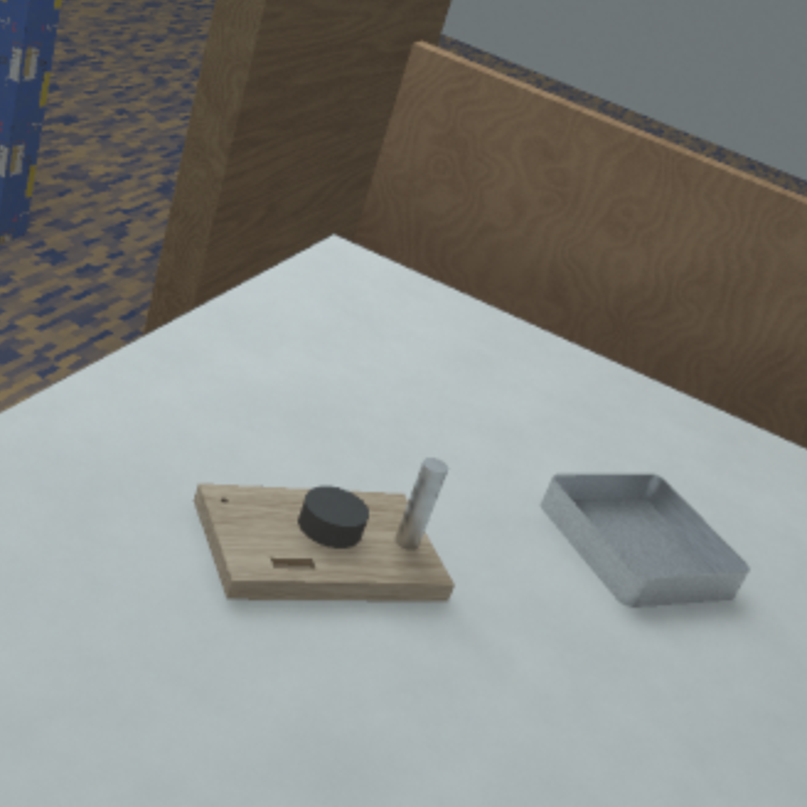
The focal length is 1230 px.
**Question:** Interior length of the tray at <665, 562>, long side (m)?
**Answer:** 0.099 metres

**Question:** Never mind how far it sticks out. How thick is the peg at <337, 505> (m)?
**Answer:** 0.036 metres

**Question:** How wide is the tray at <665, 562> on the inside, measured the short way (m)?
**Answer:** 0.089 metres

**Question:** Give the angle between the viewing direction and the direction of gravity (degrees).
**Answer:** 63 deg

